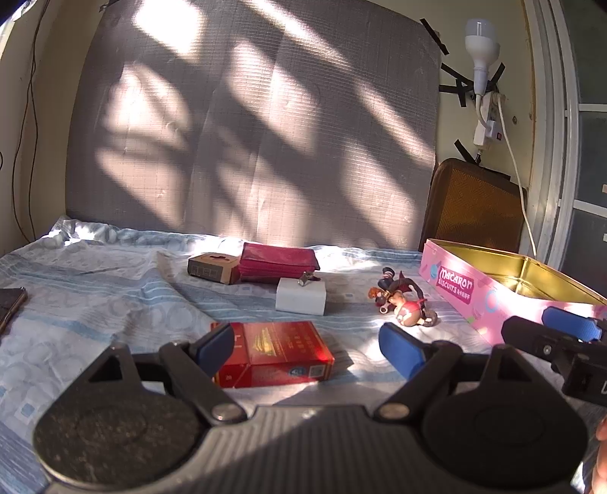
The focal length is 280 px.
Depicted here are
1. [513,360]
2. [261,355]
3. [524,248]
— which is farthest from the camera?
[524,248]

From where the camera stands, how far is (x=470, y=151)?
0.553 meters

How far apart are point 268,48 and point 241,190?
0.916 feet

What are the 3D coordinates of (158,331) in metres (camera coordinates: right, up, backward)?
(-0.137, -0.063, -0.223)

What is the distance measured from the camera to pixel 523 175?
609 millimetres

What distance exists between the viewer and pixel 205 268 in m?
0.351

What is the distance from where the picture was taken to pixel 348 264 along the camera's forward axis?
1.717ft

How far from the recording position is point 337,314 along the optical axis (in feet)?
1.041

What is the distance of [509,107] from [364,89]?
1.466ft

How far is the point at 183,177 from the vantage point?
0.465 metres

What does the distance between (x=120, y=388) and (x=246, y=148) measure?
480 mm

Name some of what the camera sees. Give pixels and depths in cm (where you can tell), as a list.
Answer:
- bedsheet (95, 304): 22.2 cm
- dark phone (10, 308)
- dark red pouch (279, 262): 33.9 cm
- small brown box (213, 268): 35.0 cm
- red cigarette pack (279, 353): 19.7 cm
- white charger (302, 300): 30.3 cm

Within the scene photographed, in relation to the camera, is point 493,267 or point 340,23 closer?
point 340,23

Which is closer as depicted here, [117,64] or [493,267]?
[117,64]

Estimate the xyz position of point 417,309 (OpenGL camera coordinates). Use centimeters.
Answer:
(12.0, -5.4, -30.0)

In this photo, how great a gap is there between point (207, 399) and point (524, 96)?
0.958 m

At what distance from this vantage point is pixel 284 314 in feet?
0.984

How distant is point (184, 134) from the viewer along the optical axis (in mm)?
439
